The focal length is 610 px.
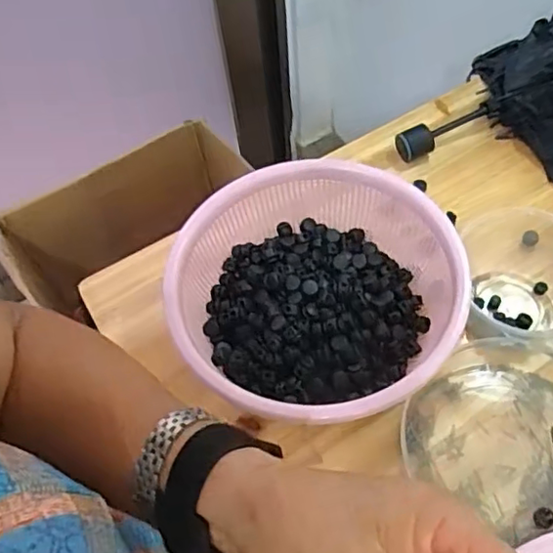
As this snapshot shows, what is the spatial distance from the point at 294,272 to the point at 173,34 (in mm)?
637

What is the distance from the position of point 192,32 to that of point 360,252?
62.3cm

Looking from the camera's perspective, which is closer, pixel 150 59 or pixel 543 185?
pixel 543 185

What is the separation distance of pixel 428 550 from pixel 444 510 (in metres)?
0.015

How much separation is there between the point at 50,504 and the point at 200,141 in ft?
3.790

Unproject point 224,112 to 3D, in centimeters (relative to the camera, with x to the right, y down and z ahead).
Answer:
(-10.9, -34.6, 130.8)

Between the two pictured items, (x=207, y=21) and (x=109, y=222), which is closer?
(x=207, y=21)

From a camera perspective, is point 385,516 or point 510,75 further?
point 510,75

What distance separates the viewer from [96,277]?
0.727m

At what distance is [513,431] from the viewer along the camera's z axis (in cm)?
56.6

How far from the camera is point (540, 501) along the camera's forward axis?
52.7cm

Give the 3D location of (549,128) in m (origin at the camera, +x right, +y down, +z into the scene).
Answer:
(0.342, -0.185, 0.744)

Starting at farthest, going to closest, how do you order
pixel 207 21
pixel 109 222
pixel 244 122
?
pixel 244 122 > pixel 109 222 > pixel 207 21

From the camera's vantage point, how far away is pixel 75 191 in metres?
1.310

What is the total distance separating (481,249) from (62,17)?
2.465ft

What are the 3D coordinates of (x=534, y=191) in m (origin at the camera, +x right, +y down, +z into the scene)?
(0.319, -0.104, 0.733)

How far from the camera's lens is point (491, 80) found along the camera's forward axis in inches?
31.14

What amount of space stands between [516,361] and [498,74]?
399 millimetres

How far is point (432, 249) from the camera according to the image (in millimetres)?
699

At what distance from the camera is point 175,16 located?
1.032 metres

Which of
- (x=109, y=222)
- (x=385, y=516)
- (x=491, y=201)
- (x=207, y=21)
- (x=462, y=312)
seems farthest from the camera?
(x=109, y=222)

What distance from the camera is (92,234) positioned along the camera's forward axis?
1.313 m

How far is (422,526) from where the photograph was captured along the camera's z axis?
0.212 m
